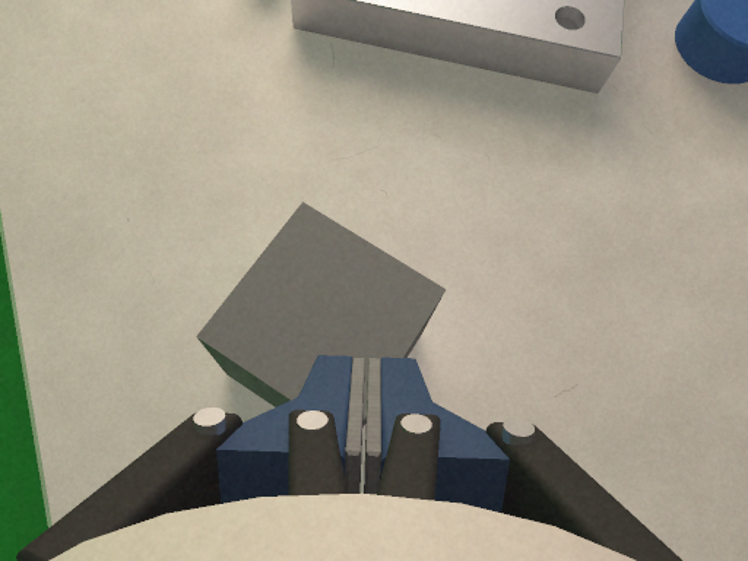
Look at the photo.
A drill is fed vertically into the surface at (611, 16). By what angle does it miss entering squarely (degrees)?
0
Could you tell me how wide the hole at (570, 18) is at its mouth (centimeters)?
1.2
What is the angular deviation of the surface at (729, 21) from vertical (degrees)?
90
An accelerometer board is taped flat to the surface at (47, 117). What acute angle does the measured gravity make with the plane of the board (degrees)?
90
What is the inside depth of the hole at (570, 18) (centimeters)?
0.6
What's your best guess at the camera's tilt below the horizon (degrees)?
69
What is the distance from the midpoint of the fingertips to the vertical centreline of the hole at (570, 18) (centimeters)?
17.0
